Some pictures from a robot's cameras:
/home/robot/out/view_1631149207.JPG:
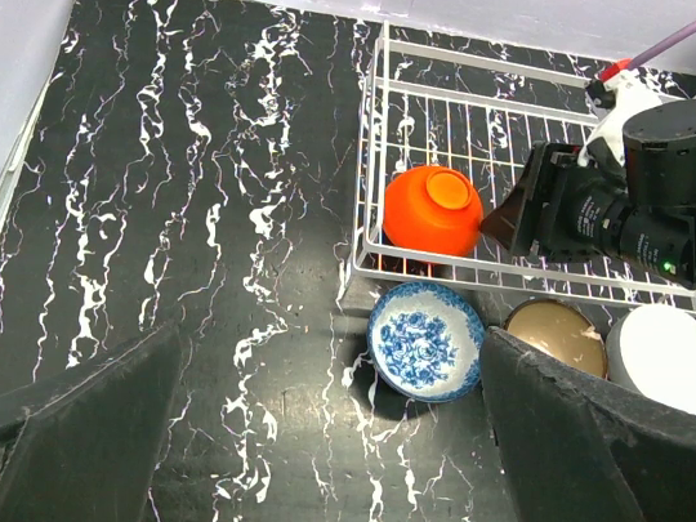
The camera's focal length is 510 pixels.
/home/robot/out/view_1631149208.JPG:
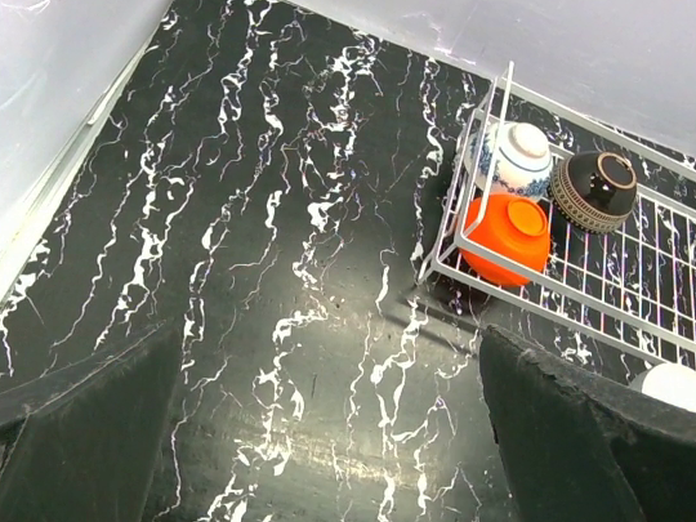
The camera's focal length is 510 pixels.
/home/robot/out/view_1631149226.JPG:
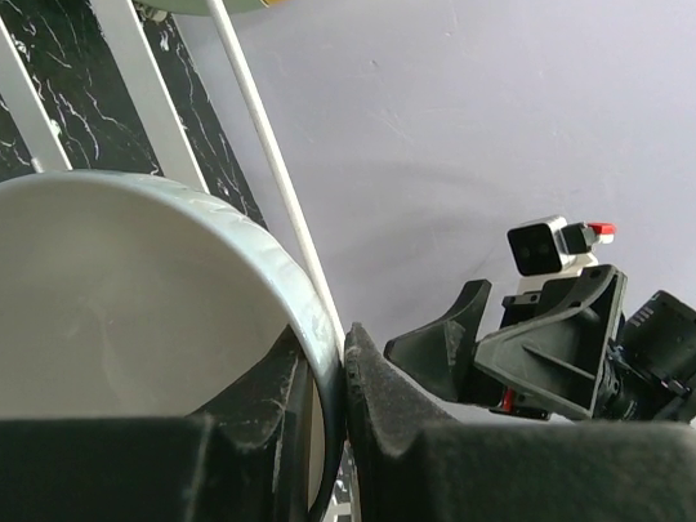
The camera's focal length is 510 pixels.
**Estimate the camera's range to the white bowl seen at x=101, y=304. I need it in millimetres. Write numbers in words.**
one hundred twenty-two millimetres

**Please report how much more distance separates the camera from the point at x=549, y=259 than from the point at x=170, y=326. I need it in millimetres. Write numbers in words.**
two hundred sixty-one millimetres

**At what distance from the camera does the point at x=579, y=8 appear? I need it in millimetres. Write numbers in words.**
four hundred sixty-four millimetres

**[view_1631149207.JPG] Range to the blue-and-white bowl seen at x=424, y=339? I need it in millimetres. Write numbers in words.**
five hundred twenty-three millimetres

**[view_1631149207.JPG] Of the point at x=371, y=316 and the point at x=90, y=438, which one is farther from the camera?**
the point at x=371, y=316

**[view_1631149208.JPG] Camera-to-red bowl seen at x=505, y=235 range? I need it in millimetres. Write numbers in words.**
five hundred twenty-six millimetres

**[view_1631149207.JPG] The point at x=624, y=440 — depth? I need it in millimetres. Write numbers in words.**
seventy-eight millimetres

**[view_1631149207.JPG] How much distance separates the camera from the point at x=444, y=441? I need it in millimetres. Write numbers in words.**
four hundred ninety-four millimetres

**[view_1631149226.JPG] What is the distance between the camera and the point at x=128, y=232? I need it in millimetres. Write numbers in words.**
one hundred sixteen millimetres

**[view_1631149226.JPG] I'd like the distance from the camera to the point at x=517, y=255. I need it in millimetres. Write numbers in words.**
four hundred eight millimetres

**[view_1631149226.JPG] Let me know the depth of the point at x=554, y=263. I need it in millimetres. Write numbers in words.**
three hundred eighty-four millimetres

